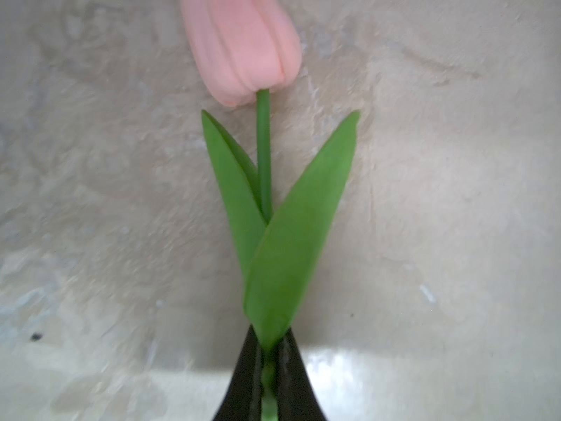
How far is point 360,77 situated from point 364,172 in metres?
0.038

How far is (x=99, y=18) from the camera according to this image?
0.094 meters

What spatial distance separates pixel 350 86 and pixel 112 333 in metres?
0.141

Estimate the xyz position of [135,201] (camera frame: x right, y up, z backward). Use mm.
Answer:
(-61, 4, -98)

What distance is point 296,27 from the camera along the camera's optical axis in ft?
0.318

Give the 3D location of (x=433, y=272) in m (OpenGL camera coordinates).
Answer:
(0.066, -0.025, -0.104)

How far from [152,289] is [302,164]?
0.264 ft

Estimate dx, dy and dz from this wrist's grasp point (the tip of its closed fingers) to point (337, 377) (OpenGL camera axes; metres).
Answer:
(0.027, -0.020, -0.008)

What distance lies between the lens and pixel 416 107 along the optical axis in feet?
0.330

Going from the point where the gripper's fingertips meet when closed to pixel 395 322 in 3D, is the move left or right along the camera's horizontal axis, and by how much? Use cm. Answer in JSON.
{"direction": "right", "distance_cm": 5.2}

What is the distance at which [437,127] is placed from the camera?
102 mm

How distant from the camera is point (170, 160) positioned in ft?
0.321

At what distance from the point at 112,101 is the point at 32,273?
76 millimetres

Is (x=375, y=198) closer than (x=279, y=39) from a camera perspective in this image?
No

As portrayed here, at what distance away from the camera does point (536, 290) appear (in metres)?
0.107

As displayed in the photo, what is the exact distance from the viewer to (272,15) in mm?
79

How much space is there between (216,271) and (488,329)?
12.2cm

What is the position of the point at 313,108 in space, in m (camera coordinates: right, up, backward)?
(0.014, 0.040, -0.099)

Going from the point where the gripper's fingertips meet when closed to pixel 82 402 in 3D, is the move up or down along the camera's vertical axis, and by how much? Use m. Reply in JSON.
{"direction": "down", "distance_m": 0.029}

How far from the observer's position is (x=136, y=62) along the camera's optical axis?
9.5cm

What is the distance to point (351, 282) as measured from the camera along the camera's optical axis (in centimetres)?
10.3

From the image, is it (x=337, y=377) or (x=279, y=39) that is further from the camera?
(x=337, y=377)

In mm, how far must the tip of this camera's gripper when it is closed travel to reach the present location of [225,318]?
22

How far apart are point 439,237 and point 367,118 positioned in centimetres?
5.7
